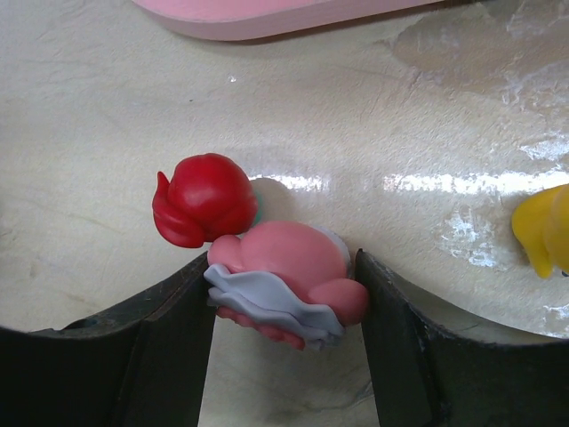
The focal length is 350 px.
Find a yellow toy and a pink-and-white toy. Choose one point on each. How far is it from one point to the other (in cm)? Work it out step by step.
Yellow toy: pixel (540, 220), depth ≈ 11.7 cm
Pink-and-white toy: pixel (281, 282), depth ≈ 10.9 cm
Gap in the image plane ≈ 9.0 cm
Depth gap = 11.7 - 10.9 = 0.8 cm
Total distance = sqrt(gap in the image plane^2 + depth gap^2) = sqrt(9.0^2 + 0.8^2) = 9.0 cm
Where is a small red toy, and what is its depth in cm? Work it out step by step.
Position in the image: (208, 200)
Opposite edges: (154, 215), (250, 183)
Size in pixels = sqrt((250 - 154)^2 + (215 - 183)^2) = 101 px
Real size ≈ 3.6 cm
Depth = focal length * real size / size in pixels = 350 * 3.6 / 101 = 12.5 cm
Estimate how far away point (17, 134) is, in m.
0.21
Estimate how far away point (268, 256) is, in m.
0.12
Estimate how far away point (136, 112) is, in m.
0.19
